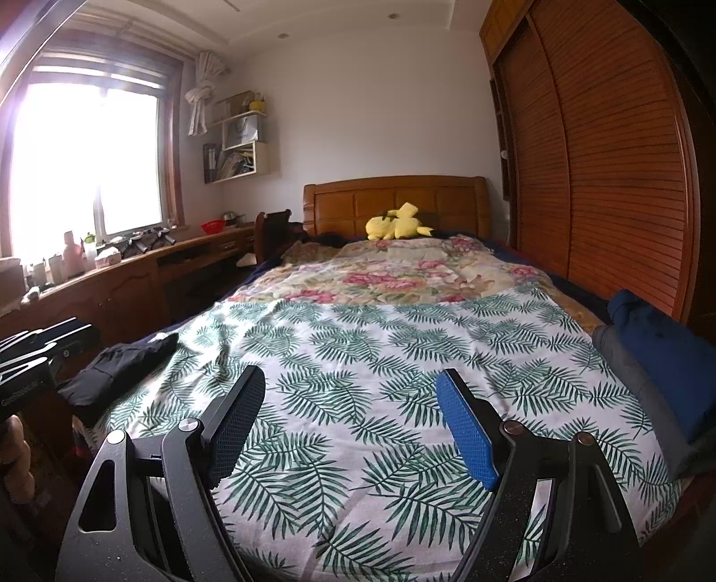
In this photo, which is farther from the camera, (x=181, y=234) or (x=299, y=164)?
(x=299, y=164)

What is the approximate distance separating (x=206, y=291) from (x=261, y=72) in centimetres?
207.9

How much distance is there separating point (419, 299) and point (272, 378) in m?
0.573

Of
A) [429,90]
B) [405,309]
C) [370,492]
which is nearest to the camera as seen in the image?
[370,492]

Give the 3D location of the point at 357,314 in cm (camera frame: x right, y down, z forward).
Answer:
(2.6, 5.4, 84.3)

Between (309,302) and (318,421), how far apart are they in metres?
0.604

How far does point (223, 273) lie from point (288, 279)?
72.0 centimetres

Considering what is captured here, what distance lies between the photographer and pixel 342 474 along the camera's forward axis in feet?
0.973

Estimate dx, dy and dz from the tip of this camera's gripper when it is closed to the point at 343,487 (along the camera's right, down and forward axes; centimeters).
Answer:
(-0.8, 19.4, 14.7)

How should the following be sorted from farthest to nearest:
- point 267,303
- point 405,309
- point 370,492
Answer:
point 267,303, point 405,309, point 370,492

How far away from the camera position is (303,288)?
1.173m

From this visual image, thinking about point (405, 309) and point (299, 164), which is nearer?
point (405, 309)

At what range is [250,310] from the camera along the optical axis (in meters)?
0.943

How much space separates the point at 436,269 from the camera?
127.8cm

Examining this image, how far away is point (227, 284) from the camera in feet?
5.304

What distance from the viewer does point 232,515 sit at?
233 millimetres

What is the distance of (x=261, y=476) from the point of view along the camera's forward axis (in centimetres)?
29.2

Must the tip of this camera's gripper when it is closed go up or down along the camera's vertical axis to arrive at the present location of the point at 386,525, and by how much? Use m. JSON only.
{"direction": "down", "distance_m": 0.210}

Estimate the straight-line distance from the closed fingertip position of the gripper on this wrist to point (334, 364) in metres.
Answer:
0.471

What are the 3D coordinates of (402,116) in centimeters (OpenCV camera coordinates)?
(42.5, -143.2, 181.5)

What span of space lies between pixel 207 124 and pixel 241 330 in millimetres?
1974

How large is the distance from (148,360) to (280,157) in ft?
6.802

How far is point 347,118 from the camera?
190.2 cm

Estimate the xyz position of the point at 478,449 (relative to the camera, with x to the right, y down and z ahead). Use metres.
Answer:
(0.042, 0.050, 0.073)

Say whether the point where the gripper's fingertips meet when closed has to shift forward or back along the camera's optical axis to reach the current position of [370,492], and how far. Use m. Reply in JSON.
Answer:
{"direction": "forward", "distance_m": 0.138}

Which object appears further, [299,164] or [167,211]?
[299,164]

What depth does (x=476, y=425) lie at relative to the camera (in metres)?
0.079
